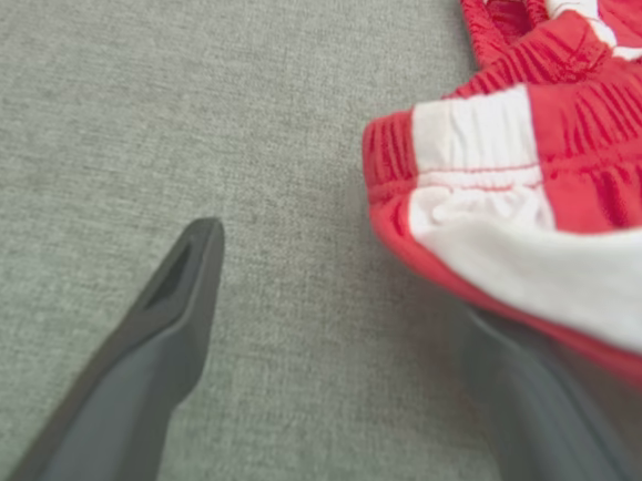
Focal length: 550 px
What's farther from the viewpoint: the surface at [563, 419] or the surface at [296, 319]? The surface at [296, 319].
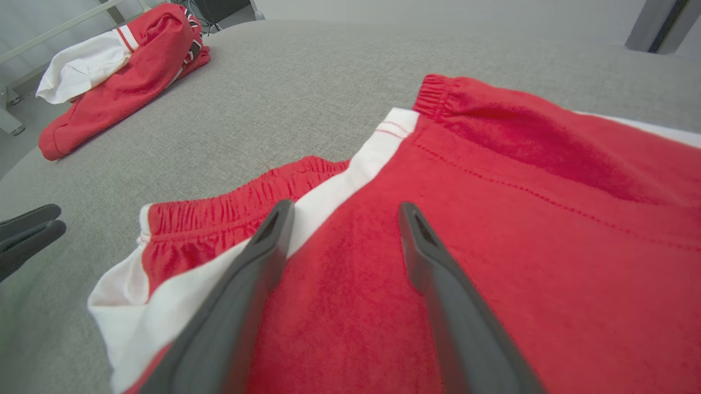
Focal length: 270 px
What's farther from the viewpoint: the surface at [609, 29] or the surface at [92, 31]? The surface at [92, 31].
